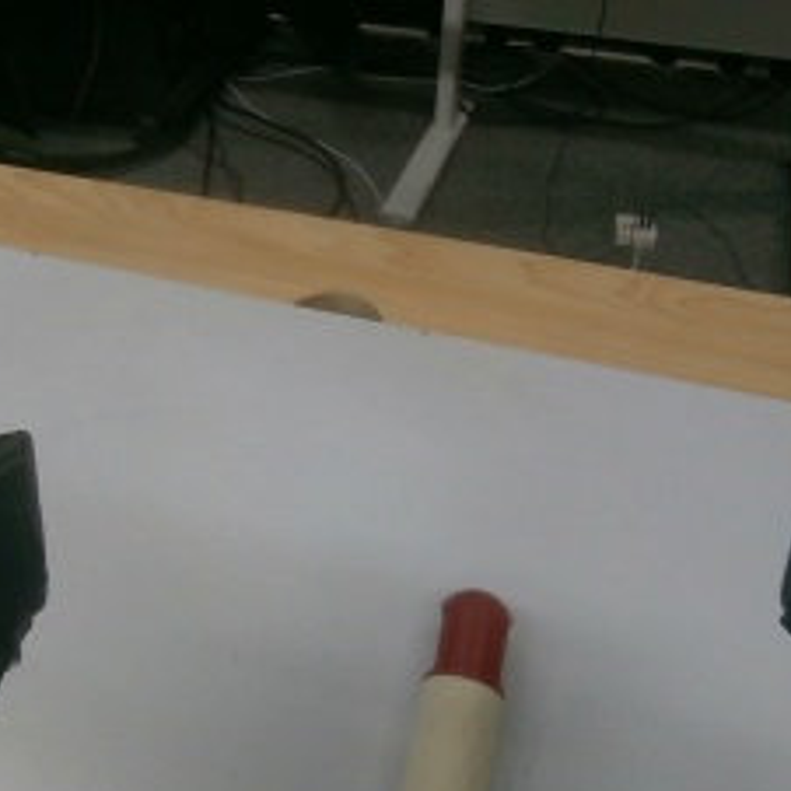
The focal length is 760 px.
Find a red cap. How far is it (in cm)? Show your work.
Position in the image: (477, 621)
Opposite edges: (467, 678), (481, 592)
Apparent size = √((481 − 467)² + (678 − 592)²) = 87 px
Real size ≈ 2.6 cm
Depth = focal length × real size / apparent size = 760 × 2.6 / 87 = 22.7 cm
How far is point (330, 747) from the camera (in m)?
0.220
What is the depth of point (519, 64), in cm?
183.8
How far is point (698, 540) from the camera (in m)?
0.263
